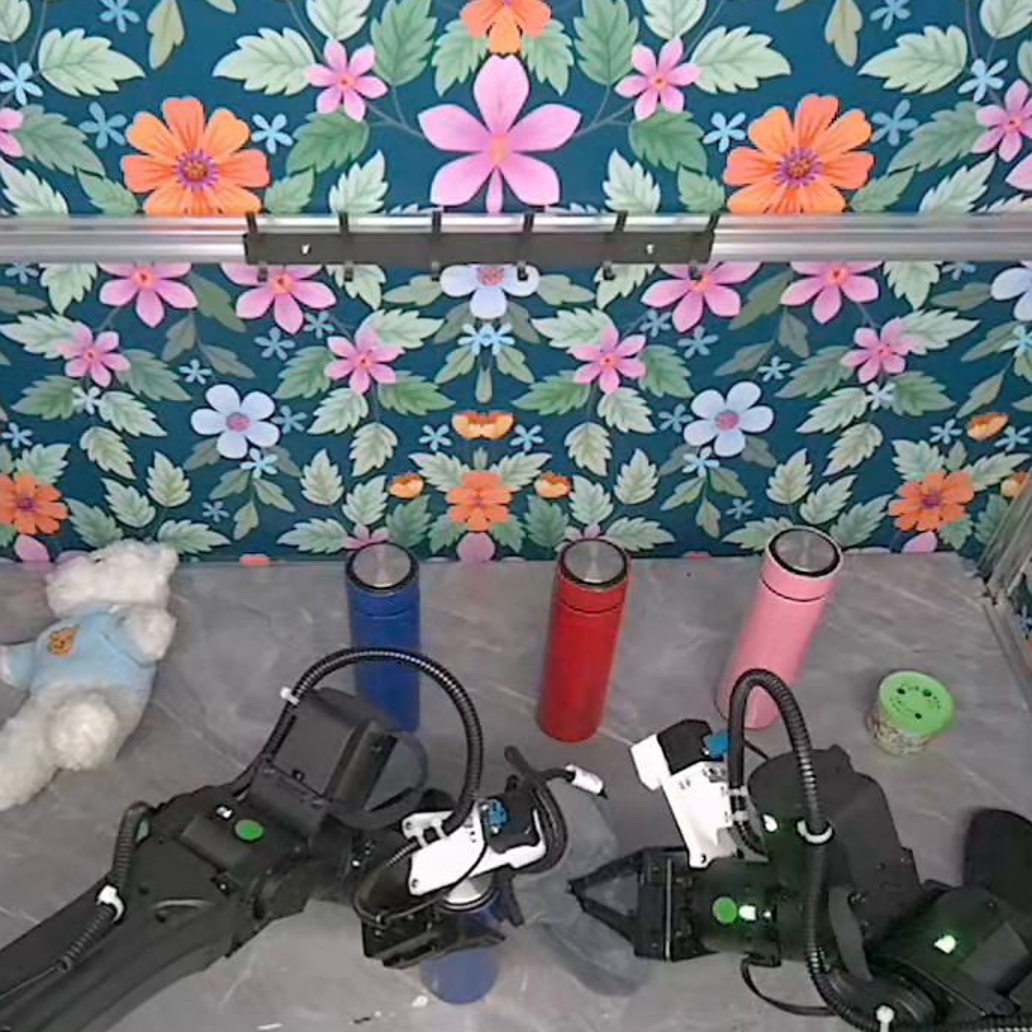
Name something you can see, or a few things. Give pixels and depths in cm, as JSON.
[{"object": "black oval case", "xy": [1004, 853], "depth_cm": 98.8}, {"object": "black hook rail", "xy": [438, 248], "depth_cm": 93.5}, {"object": "green round lid container", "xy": [912, 709], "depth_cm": 104.4}, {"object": "white teddy bear toy", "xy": [75, 682], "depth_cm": 103.3}]
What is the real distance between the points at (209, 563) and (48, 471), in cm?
19.8
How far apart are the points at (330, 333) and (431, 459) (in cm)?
17.8
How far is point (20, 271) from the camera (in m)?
0.989
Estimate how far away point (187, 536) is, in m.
1.233
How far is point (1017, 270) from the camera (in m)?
0.991
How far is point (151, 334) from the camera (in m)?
1.043
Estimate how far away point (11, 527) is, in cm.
122.3
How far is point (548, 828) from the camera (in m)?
0.694
